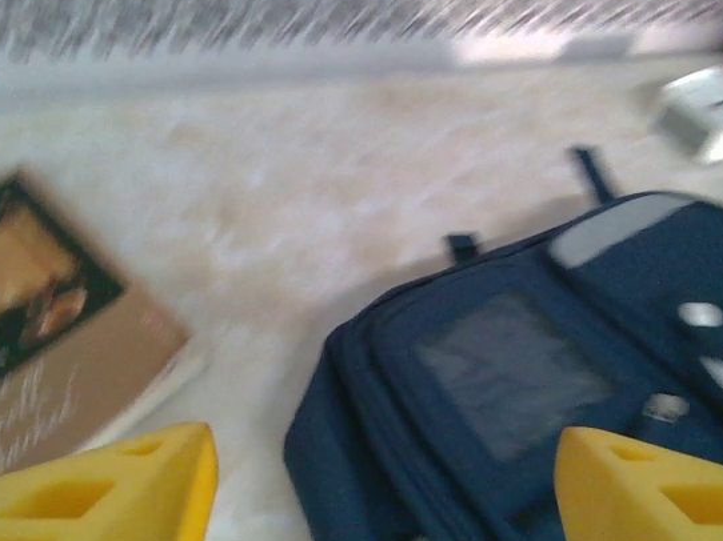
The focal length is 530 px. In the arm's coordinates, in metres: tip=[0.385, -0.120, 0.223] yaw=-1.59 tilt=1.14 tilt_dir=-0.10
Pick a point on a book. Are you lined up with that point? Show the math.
Book: at (44, 324)
Going straight down, the gripper lands: below the picture
Error right in the picture ≈ -0.170 m
Error up in the picture ≈ 0.128 m
Picture right, in the arm's axes = (cos(yaw), sin(yaw)) = (cos(-1.59), sin(-1.59)) = (-0.019, -1.000)
Picture up, in the arm's axes = (-sin(yaw), cos(yaw)) = (1.000, -0.019)
Move = error right × picture right + error up × picture up = -0.170 × (-0.019, -1.000) + 0.128 × (1.000, -0.019) = (0.131, 0.168) m
Goal = tip + move = (0.385, -0.120) + (0.131, 0.168) = (0.516, 0.048) m
Length of the move = √(0.131² + 0.168²) = 0.213 m
Lined up (within 0.02 m)? 0.213 ≥ 0.02, so no
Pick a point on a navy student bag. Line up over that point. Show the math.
Navy student bag: at (564, 377)
Going straight down, the gripper lands: below the picture
Error right in the picture ≈ 0.120 m
Error up in the picture ≈ 0.095 m
Picture right, in the arm's axes = (cos(yaw), sin(yaw)) = (cos(-1.59), sin(-1.59)) = (-0.019, -1.000)
Picture up, in the arm's axes = (-sin(yaw), cos(yaw)) = (1.000, -0.019)
Move = error right × picture right + error up × picture up = 0.120 × (-0.019, -1.000) + 0.095 × (1.000, -0.019) = (0.093, -0.122) m
Goal = tip + move = (0.385, -0.120) + (0.093, -0.122) = (0.478, -0.242) m
Length of the move = √(0.093² + (-0.122)²) = 0.153 m
Lined up already (within 0.02 m)? 0.153 ≥ 0.02, so no
